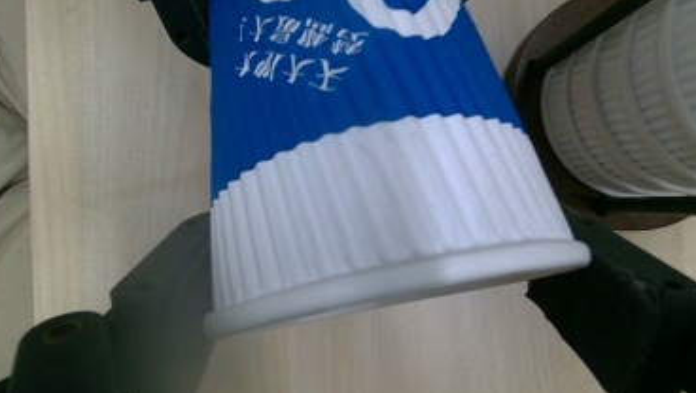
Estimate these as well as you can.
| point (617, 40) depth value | 13.1 centimetres |
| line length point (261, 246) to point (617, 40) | 13.5 centimetres |
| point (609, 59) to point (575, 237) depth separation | 5.5 centimetres |
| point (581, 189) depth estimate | 17.4 centimetres |
